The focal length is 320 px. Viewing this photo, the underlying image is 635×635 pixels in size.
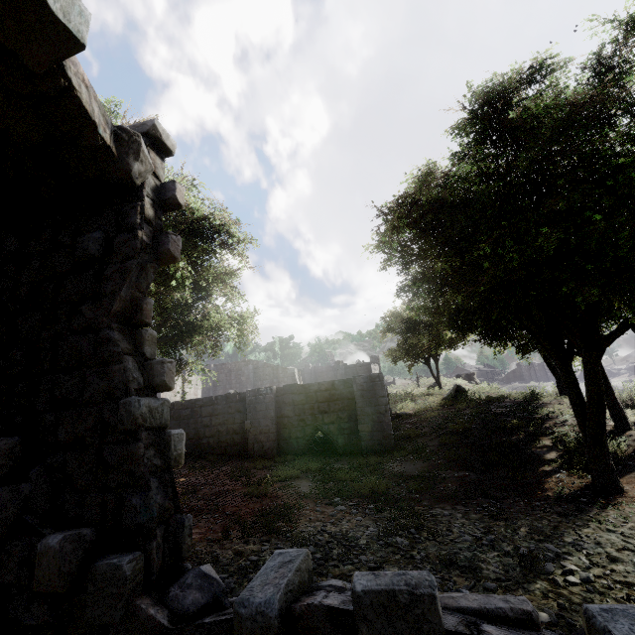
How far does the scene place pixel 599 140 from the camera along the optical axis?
5102 millimetres

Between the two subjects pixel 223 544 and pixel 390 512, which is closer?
pixel 223 544

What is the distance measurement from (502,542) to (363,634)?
5147 millimetres

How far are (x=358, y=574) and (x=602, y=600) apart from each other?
170 inches

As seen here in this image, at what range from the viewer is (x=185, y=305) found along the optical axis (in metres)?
11.8

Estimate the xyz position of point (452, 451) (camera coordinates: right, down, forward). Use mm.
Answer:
(4506, 4473, 10562)

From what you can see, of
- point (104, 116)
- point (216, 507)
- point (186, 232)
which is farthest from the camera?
point (186, 232)

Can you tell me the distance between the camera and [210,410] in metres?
15.2

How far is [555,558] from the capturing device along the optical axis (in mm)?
5066

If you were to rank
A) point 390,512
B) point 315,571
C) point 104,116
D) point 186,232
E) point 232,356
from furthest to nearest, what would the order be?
point 232,356 → point 186,232 → point 390,512 → point 315,571 → point 104,116

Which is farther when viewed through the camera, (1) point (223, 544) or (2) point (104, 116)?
(1) point (223, 544)

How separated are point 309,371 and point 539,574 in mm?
39349

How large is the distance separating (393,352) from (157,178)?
1229 inches

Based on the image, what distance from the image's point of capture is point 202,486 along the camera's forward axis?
973cm

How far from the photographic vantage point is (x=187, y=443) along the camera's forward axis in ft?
49.0

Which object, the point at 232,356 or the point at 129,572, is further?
the point at 232,356

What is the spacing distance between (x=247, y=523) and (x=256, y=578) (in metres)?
4.79

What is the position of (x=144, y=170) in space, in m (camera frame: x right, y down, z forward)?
(-2.22, -1.89, 4.07)

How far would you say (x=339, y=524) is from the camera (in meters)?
6.74

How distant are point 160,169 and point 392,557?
23.5 feet

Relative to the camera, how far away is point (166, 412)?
3551 mm

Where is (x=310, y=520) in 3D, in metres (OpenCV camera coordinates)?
(-0.16, 4.48, 7.02)

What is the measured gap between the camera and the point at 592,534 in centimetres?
560
